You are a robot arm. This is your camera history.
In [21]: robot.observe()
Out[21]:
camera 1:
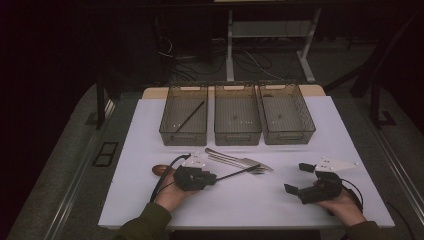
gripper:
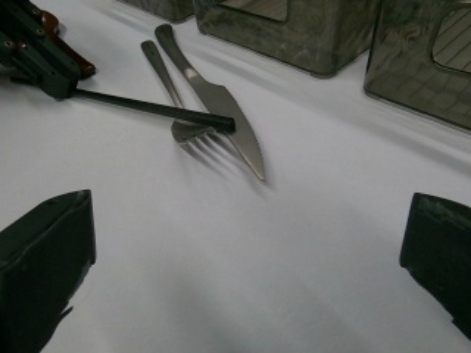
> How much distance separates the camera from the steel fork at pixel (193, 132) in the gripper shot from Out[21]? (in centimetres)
20.0
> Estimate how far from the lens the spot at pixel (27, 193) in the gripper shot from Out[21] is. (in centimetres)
18.7
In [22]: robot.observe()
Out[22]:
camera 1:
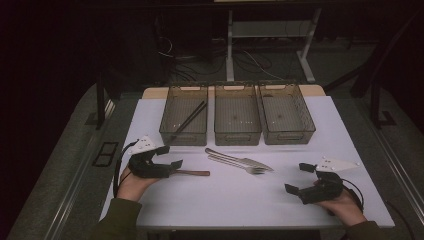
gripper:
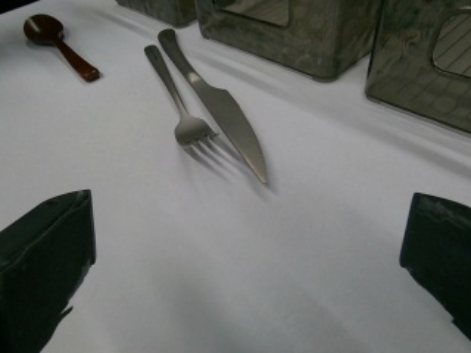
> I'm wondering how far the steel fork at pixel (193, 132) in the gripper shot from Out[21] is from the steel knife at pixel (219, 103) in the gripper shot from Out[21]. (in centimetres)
3.0
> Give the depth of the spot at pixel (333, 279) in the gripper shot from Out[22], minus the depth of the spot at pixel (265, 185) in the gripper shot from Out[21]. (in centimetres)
-3.4
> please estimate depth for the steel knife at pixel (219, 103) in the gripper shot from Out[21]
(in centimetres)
21.4
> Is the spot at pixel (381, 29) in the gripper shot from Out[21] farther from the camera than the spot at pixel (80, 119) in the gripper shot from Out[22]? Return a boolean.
false
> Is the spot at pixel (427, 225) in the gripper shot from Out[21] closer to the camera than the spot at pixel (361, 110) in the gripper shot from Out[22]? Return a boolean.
true
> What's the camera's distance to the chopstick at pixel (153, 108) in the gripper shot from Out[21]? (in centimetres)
22.0
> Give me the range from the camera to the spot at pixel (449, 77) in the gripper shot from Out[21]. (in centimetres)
16.9
